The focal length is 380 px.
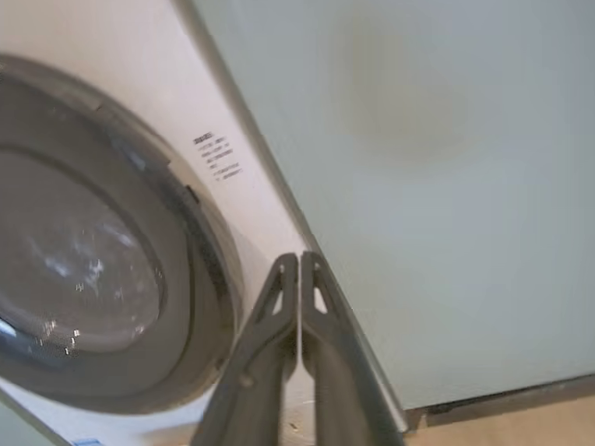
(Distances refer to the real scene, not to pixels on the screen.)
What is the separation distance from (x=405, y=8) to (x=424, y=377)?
1.375ft

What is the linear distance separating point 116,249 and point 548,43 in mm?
454

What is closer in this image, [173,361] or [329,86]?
[329,86]

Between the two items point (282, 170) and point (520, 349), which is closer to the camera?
point (282, 170)

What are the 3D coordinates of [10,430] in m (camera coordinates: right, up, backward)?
(-0.524, -0.380, -0.687)

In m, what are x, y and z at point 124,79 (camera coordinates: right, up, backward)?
(-0.146, 0.121, -0.319)

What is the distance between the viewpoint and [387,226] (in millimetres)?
373

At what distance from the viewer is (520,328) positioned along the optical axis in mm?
429

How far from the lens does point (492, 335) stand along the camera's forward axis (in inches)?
17.27

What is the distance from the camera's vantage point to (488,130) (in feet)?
1.040

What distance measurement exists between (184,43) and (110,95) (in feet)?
0.277

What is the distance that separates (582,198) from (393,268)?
0.185 meters

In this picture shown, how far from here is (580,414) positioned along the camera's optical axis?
505 mm

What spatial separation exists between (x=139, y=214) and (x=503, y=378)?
470 mm

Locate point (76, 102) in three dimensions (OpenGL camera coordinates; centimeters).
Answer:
(-18.1, 9.9, -31.0)

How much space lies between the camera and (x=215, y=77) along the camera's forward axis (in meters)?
0.313

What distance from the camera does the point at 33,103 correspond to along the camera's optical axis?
12.24 inches

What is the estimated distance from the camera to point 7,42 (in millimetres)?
312

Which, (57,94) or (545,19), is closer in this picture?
(545,19)

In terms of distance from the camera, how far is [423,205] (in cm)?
35.8

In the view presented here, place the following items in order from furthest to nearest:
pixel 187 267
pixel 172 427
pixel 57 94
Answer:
pixel 172 427 → pixel 187 267 → pixel 57 94

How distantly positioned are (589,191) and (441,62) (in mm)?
187

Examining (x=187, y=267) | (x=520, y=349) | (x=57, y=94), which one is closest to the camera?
(x=57, y=94)
